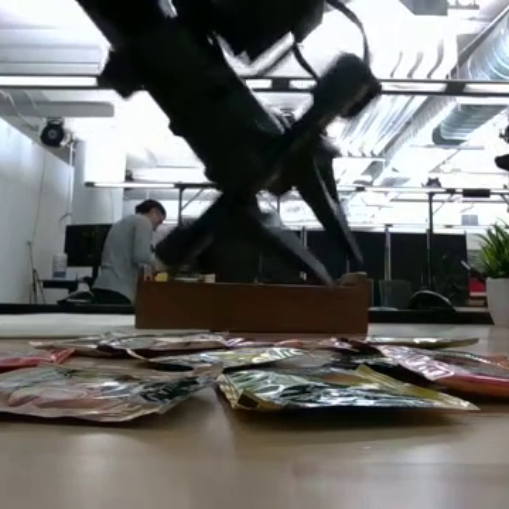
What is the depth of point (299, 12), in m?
0.313
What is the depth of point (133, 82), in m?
0.335
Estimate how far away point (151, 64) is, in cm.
30.4
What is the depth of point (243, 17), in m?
0.300
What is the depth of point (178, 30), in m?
0.304
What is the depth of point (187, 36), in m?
0.304
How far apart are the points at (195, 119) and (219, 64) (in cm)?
4.3
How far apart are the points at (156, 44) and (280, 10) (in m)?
0.085
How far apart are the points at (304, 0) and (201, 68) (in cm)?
8.5
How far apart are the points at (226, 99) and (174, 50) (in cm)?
5.0
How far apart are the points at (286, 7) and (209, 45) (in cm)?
5.6
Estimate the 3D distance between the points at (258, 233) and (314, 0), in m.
0.166
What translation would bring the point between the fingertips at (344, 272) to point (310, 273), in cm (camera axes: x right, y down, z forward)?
-2.2, 0.1, -0.1
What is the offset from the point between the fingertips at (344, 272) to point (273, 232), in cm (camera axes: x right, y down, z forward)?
-4.5, -2.5, -0.1
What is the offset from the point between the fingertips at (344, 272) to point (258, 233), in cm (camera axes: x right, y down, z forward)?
-5.5, -2.4, -0.4
